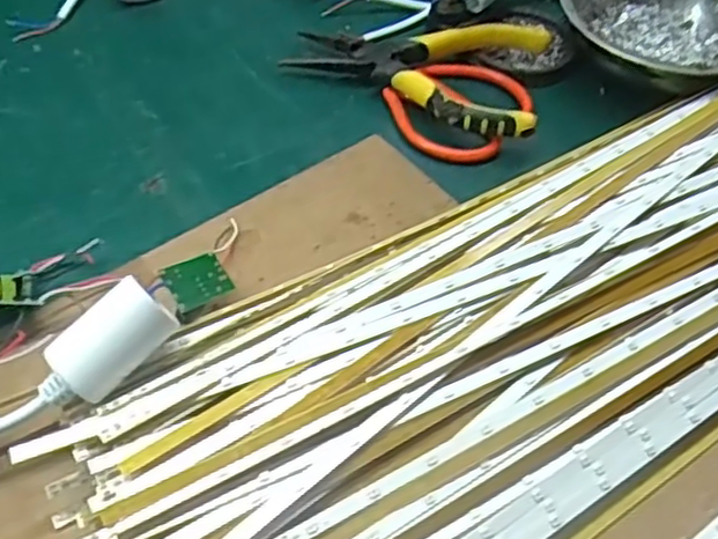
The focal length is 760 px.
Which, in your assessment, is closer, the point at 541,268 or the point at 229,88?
the point at 541,268

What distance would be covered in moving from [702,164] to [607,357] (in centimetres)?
11.6

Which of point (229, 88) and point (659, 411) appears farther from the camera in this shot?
point (229, 88)

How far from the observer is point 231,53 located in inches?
18.17

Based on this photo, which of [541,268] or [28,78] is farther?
[28,78]

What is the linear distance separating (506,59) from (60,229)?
0.900 ft

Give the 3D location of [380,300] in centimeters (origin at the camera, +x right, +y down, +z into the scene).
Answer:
(0.9, 1.3, 31.4)

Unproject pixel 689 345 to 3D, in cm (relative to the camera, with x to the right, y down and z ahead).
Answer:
(13.9, 3.2, 32.0)

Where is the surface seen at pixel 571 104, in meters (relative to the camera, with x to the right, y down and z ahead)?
(0.127, -0.098, 0.453)

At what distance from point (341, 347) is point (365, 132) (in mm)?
164

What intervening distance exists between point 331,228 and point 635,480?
7.05 inches

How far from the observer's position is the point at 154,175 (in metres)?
0.40

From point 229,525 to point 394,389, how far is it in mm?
76

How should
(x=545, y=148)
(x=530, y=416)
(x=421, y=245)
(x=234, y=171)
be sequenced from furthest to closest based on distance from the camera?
(x=545, y=148)
(x=234, y=171)
(x=421, y=245)
(x=530, y=416)

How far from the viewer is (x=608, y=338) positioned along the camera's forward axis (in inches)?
12.35

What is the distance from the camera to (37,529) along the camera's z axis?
28.2cm

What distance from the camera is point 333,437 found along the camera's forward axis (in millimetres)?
276

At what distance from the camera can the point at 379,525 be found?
26.9 cm

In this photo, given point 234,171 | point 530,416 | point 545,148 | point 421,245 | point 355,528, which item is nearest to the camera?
point 355,528

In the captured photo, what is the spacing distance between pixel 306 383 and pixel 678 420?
15.0 centimetres

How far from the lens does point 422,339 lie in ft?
1.01

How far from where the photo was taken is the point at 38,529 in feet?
0.93

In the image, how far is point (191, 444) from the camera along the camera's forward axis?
0.896 feet
